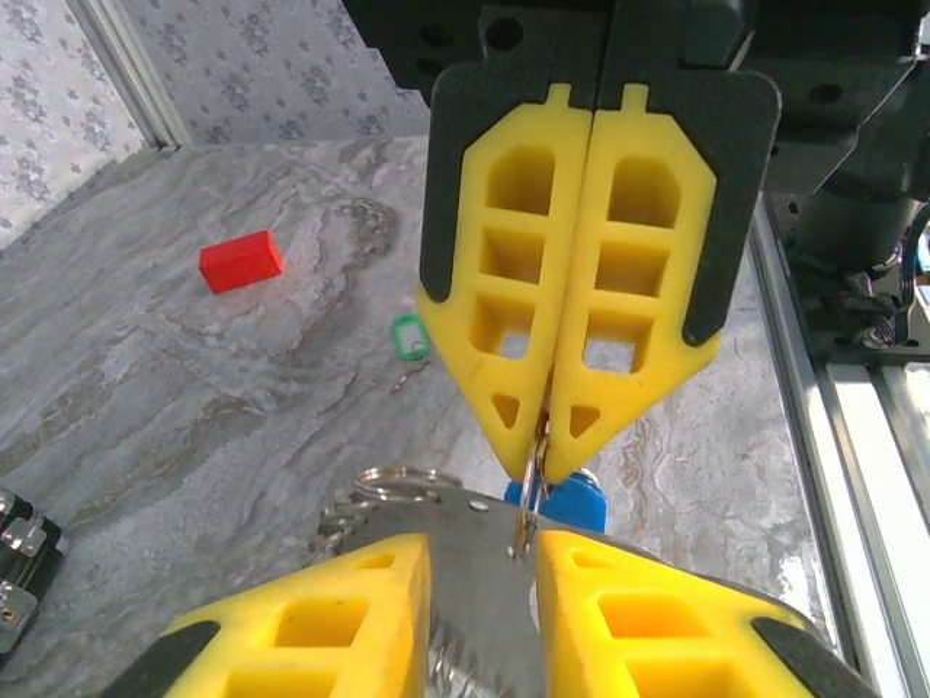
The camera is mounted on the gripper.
Which direction, right or left, would you tug the black case located at 31,538 to get it nearer the middle of the image? -> right
Should a person facing the camera turn right to look at the black case located at 31,538? -> yes
